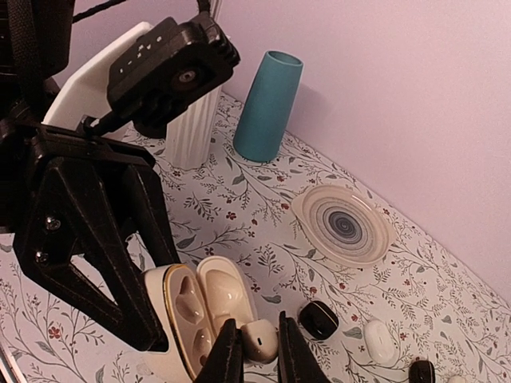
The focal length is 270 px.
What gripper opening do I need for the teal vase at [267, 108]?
About 8.6 centimetres
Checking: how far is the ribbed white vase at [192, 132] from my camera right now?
About 43.0 centimetres
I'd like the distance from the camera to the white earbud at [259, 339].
About 8.0 centimetres
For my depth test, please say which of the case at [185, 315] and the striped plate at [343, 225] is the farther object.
The striped plate
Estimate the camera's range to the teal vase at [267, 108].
About 47.2 centimetres
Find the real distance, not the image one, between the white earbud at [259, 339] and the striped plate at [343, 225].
About 43.1 centimetres
